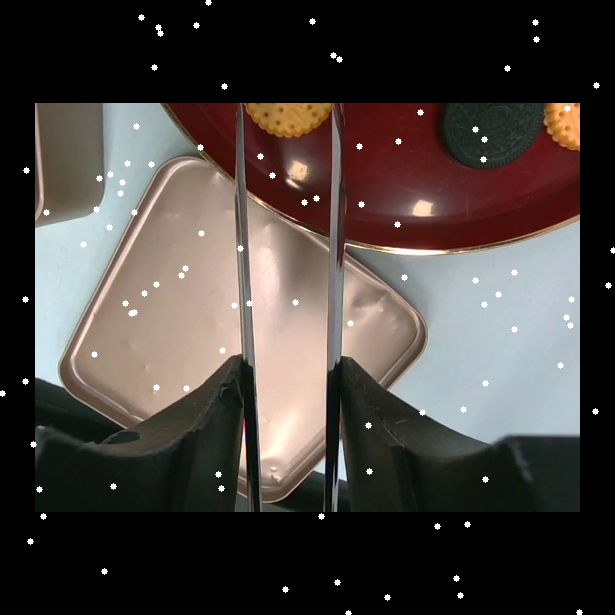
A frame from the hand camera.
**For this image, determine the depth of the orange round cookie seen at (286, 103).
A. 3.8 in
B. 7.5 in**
B. 7.5 in

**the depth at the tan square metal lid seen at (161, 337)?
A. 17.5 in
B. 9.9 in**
B. 9.9 in

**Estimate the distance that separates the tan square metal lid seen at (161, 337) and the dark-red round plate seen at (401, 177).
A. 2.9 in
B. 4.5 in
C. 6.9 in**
C. 6.9 in

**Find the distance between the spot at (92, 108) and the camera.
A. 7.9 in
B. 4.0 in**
A. 7.9 in

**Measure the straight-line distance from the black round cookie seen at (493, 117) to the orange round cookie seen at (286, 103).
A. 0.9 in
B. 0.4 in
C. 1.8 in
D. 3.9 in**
D. 3.9 in

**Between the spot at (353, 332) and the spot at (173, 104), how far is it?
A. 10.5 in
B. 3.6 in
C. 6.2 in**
C. 6.2 in

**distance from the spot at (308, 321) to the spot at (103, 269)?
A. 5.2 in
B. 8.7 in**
A. 5.2 in

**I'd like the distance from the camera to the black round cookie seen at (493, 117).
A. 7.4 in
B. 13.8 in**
A. 7.4 in

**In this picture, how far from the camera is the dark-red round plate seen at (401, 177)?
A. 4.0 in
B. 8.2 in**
B. 8.2 in

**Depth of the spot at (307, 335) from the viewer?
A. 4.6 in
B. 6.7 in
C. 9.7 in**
C. 9.7 in

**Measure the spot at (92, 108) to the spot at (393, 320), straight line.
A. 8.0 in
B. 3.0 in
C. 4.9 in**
A. 8.0 in

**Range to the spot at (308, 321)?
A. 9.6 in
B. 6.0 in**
A. 9.6 in

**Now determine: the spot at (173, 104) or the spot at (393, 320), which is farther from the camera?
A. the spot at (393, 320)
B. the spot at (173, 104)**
A. the spot at (393, 320)

